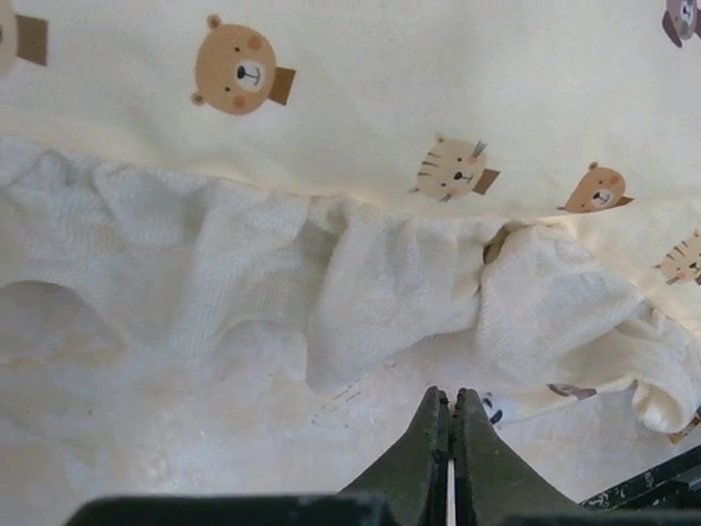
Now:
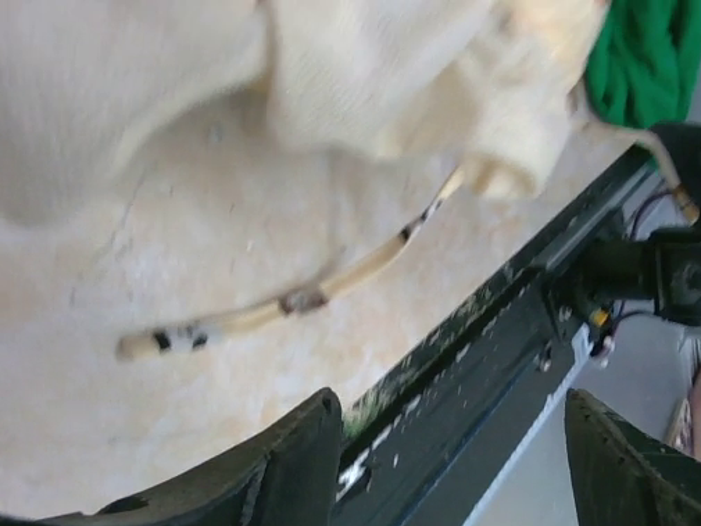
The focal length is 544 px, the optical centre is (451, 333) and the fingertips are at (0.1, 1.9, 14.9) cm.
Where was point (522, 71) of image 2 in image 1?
[665, 341]
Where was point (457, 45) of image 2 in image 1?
[608, 325]
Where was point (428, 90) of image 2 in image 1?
[584, 346]
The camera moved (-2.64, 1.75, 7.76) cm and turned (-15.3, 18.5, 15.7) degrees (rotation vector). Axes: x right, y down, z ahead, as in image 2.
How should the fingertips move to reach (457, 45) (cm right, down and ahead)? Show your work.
In image 1: (608, 325)
Lens distortion: small
With the camera's turn undone = (608, 325) rotated by (15.3, -18.5, -15.7) degrees = (404, 160)
Parallax in y = 160 - 45 = 115 px
Pixels from centre = 160 - 333 = -173 px
Depth = (focal length × move down - pixels from centre × move ahead) / parallax = (544 × 1.75 - (-173) × 7.76) / 115 = (952 - (-1342.48)) / 115 = 2294.48 / 115 = 20.0 cm
Right of the camera ≈ 0.2 cm
Down from the camera ≈ -10.8 cm
From the fingertips = (right, down, depth) - fingertips = (0.2, -10.8, 20.0) - (0.1, 1.9, 14.9) = (0.1, -12.7, 5.1) cm
Between the fingers? no
